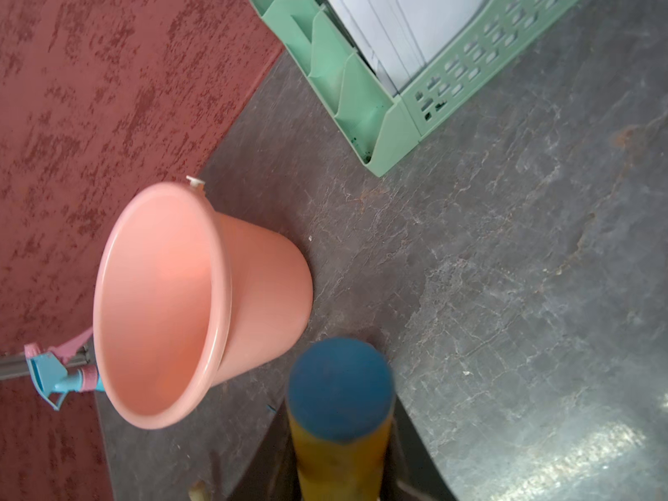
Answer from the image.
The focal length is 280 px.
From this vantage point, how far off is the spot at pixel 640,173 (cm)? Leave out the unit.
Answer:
24.0
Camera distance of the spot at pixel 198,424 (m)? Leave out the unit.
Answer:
0.487
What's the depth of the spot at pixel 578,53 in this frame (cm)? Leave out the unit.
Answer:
26.9
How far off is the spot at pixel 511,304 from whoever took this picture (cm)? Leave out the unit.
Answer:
27.9
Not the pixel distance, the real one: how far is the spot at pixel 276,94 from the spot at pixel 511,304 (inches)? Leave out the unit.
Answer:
17.6
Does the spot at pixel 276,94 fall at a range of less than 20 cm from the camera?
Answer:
no
